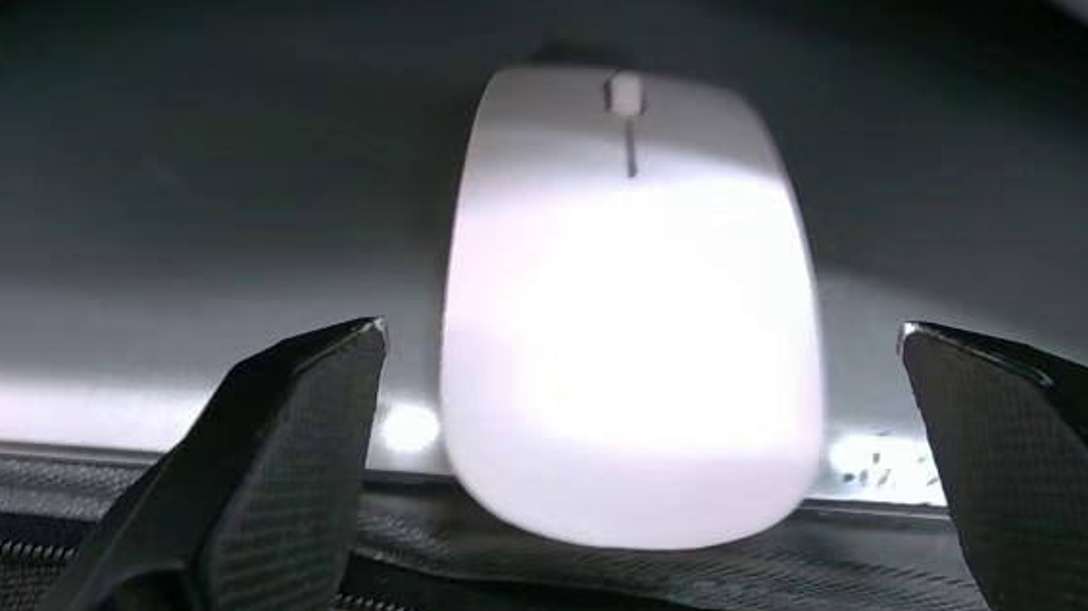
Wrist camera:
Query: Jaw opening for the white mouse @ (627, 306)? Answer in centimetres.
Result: 5.7 cm, roughly.
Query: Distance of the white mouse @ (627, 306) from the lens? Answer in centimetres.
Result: Maybe 11.4 cm.
